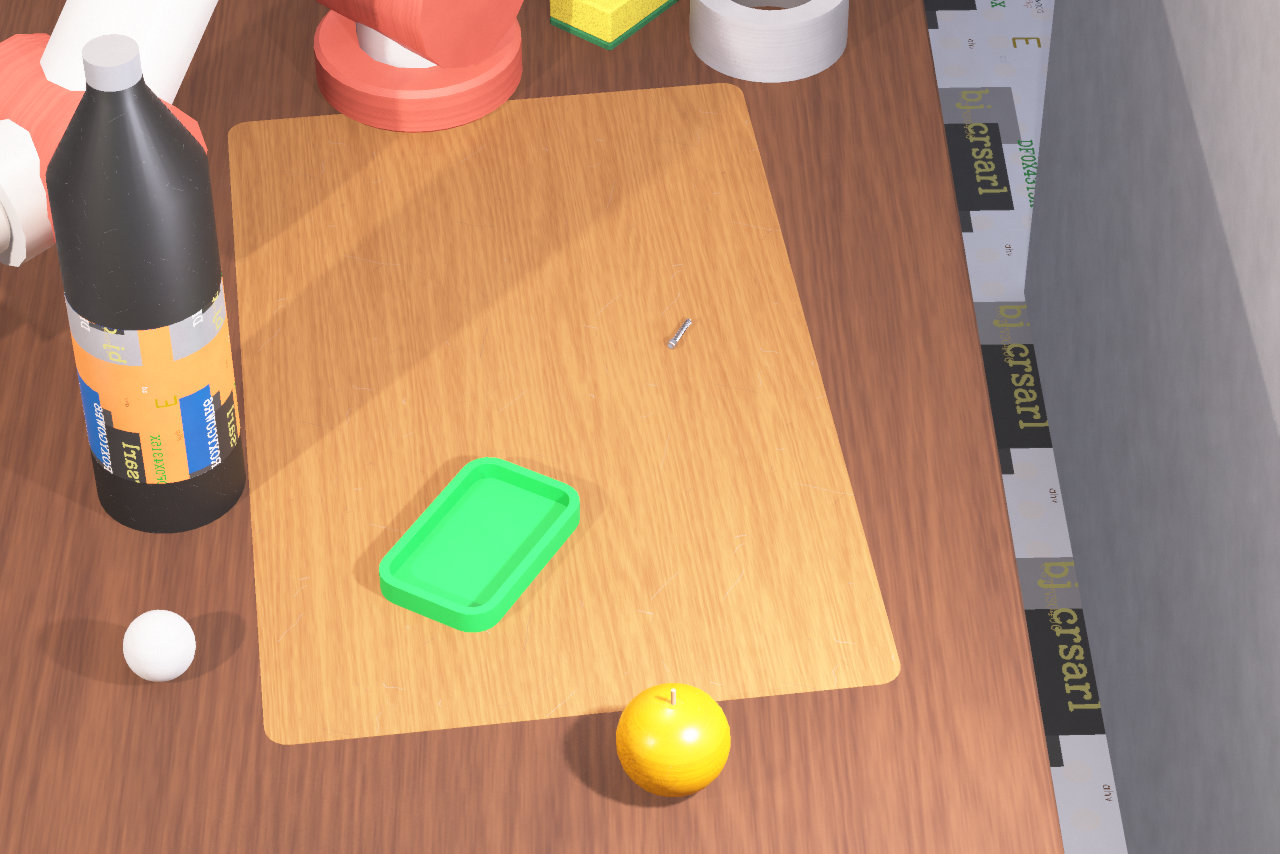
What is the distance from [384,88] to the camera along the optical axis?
2.058 m

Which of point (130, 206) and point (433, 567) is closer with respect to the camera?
point (130, 206)

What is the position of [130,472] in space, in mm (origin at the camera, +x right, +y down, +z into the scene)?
(-293, 26, 1759)

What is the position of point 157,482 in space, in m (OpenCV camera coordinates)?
(-0.277, 0.032, 1.761)

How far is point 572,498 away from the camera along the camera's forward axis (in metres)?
1.789

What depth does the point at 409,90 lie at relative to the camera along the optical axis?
6.747ft

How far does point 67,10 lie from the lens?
1.842 meters

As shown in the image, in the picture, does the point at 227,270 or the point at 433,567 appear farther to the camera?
the point at 227,270

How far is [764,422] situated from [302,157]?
1.325 feet

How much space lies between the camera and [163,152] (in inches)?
64.39

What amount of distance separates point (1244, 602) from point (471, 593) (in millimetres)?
694

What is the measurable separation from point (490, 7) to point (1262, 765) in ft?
2.465

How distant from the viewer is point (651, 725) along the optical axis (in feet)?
5.264

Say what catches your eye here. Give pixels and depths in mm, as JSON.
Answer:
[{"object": "tray", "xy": [479, 544], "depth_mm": 1777}, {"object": "bolt", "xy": [678, 335], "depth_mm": 1913}]

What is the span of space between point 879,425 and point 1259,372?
39.8cm

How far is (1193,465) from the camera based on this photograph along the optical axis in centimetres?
237.0

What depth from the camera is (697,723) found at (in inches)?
63.20

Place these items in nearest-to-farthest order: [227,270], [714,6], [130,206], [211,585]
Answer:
[130,206]
[211,585]
[227,270]
[714,6]
